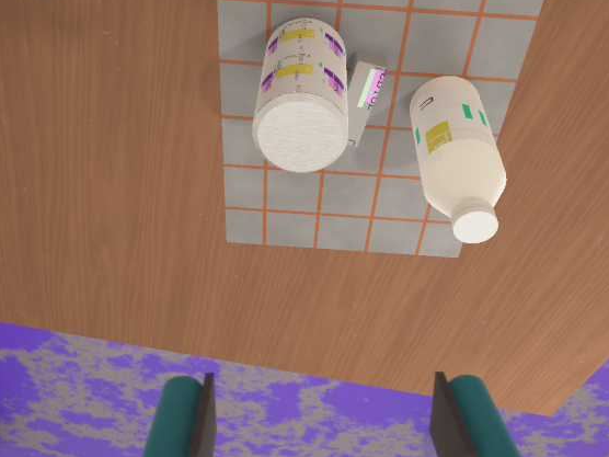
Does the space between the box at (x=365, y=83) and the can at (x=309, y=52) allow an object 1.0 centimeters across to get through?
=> No
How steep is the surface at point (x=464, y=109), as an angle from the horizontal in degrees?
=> About 90 deg
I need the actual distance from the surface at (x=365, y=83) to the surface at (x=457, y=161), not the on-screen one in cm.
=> About 11.5 centimeters
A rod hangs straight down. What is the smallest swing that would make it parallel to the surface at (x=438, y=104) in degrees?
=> About 0 deg
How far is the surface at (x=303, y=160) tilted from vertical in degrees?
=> About 90 deg
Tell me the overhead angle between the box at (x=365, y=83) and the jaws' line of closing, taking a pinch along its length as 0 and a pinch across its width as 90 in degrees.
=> About 77 deg
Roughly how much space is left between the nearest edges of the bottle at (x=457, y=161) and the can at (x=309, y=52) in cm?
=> About 6.8 centimeters
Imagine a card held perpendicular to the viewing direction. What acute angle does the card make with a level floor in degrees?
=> About 43 deg
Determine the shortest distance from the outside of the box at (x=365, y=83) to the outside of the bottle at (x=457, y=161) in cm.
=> About 3.4 centimeters
